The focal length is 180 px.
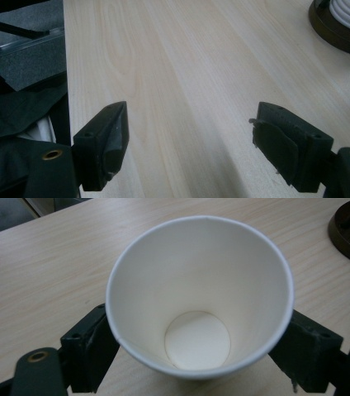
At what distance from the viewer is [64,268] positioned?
0.21 meters

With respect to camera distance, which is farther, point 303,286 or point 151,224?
point 151,224

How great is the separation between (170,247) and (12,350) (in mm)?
179

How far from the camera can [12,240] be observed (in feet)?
0.82

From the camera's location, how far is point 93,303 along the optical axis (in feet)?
0.60

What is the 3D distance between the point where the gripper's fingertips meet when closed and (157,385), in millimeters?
69

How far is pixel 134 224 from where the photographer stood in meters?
0.24

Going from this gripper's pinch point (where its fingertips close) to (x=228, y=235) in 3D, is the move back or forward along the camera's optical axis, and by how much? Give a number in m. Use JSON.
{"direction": "back", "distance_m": 0.022}

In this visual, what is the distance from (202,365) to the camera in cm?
13.3

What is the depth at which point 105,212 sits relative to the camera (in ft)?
0.85

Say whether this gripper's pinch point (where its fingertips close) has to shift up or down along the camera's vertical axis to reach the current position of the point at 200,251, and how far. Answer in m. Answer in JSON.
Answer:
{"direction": "up", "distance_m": 0.034}

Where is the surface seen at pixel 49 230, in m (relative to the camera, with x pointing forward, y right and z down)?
(0.254, -0.180, -0.095)

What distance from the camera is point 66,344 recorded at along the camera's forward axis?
0.06m

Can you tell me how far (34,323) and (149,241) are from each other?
6.42 inches

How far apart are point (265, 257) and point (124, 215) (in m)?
0.23

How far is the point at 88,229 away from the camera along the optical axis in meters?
0.24

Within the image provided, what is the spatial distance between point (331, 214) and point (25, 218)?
180.0 cm

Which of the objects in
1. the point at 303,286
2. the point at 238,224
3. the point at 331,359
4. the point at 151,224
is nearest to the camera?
the point at 331,359

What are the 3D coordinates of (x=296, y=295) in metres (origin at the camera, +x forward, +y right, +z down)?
(0.159, 0.109, -0.001)

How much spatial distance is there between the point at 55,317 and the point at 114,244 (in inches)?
4.19

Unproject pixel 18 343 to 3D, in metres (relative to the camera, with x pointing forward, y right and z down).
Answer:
(0.168, -0.149, 0.044)

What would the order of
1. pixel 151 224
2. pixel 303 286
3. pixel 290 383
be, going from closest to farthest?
pixel 290 383 → pixel 303 286 → pixel 151 224

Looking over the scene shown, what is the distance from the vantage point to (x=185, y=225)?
0.09 meters

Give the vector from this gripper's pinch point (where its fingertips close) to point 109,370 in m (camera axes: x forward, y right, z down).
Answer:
(0.033, -0.064, 0.053)

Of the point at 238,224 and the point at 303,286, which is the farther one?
the point at 303,286

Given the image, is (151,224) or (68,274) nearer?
(68,274)

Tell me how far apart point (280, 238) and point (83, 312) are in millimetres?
222
